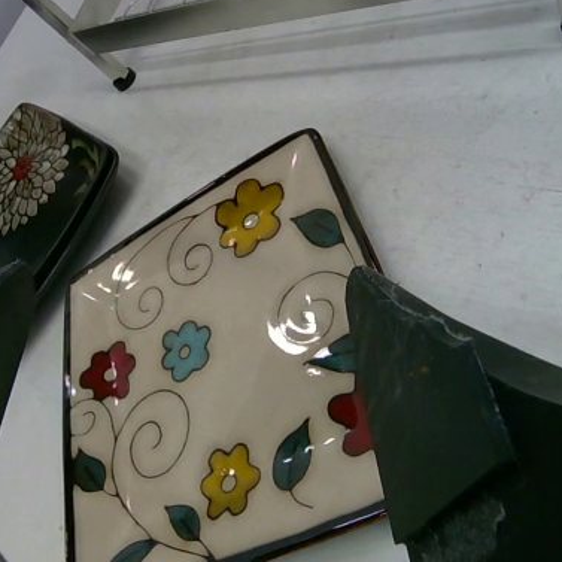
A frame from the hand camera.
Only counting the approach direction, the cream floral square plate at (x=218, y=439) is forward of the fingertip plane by 1.7 centimetres.
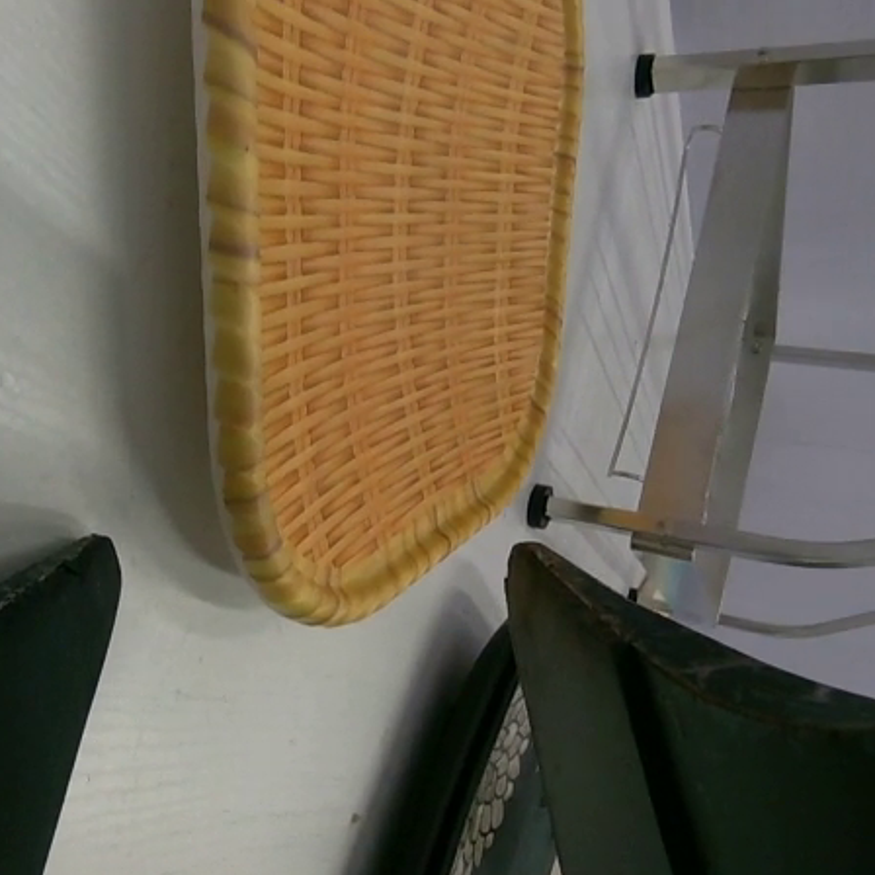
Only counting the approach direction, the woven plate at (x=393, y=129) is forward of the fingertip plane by 11.5 centimetres.
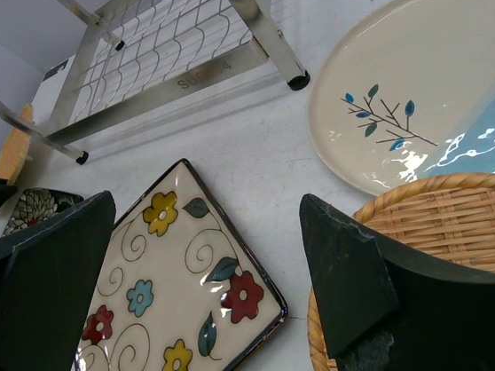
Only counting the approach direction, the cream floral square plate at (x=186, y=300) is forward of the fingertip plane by 1.8 centimetres.
